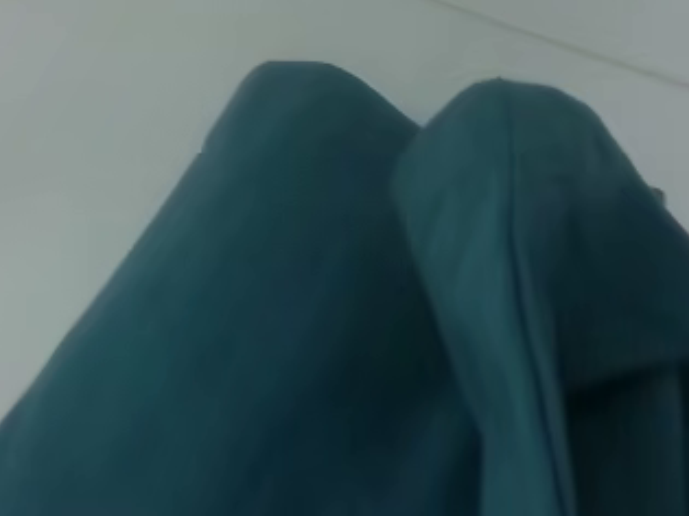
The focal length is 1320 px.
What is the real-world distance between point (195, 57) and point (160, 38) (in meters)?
0.02

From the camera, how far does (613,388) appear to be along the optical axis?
259mm

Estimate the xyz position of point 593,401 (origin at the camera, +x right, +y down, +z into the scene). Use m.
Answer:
(0.048, 0.028, 0.257)

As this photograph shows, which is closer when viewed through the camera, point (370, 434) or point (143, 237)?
point (370, 434)

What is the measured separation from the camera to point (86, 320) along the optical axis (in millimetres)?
320

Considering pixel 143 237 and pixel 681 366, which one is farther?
pixel 143 237

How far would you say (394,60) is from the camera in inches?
14.97

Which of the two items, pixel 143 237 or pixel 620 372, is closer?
pixel 620 372

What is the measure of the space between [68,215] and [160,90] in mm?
50

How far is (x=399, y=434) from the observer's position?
0.28m

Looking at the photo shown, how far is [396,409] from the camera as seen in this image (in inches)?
11.24

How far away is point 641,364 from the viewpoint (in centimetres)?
26.1

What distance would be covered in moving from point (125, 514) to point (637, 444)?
0.11 meters

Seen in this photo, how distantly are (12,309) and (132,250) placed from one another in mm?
39

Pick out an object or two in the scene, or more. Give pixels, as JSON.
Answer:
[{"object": "raised ridge", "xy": [556, 237]}]

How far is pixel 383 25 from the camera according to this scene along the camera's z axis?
39.0 cm

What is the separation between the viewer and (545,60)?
37.1 cm

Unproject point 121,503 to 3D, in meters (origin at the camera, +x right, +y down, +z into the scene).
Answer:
(-0.048, 0.053, 0.282)
